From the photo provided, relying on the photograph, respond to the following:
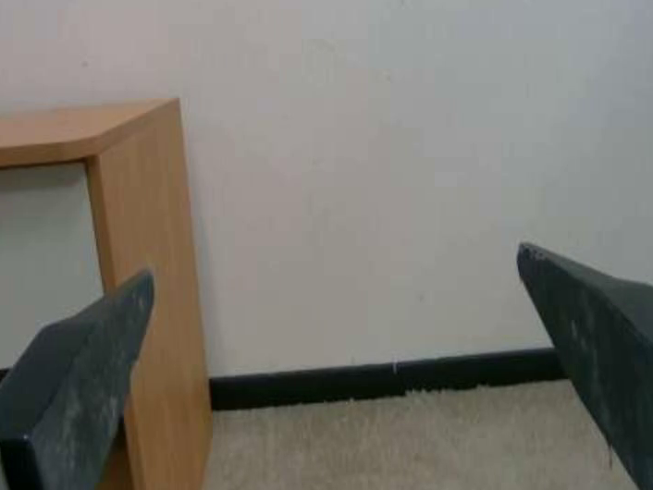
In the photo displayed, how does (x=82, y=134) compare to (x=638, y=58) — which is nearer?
(x=82, y=134)

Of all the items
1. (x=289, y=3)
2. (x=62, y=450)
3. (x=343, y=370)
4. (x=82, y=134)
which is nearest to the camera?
(x=62, y=450)

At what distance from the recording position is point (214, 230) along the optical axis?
773mm

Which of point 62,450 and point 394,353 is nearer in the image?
point 62,450

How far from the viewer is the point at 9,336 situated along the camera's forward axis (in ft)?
1.394

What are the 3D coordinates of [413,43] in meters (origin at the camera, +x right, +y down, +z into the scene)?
(0.142, -0.245, 0.727)

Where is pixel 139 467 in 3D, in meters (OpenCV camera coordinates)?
(-0.193, 0.172, 0.459)

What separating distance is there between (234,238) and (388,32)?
36.4 centimetres

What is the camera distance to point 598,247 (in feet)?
2.782

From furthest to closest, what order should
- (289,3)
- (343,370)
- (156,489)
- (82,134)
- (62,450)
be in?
(343,370) > (289,3) > (156,489) > (82,134) > (62,450)

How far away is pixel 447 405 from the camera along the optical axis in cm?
87.2

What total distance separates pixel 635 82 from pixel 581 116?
0.320 ft

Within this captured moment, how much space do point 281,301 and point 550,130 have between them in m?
0.519

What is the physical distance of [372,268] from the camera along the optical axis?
820 mm

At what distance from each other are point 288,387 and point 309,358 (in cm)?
6.1

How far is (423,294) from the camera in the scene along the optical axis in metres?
0.842

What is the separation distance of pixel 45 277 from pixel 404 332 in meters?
0.617

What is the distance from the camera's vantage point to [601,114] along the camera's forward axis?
2.574 feet

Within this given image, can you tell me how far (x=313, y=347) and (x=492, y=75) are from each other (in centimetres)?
47.5

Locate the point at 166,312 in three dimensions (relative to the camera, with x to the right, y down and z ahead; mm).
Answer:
(-202, 64, 563)

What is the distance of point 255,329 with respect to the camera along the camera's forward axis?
830 millimetres

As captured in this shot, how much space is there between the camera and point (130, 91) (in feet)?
2.302

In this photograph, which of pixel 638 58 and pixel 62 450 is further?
pixel 638 58
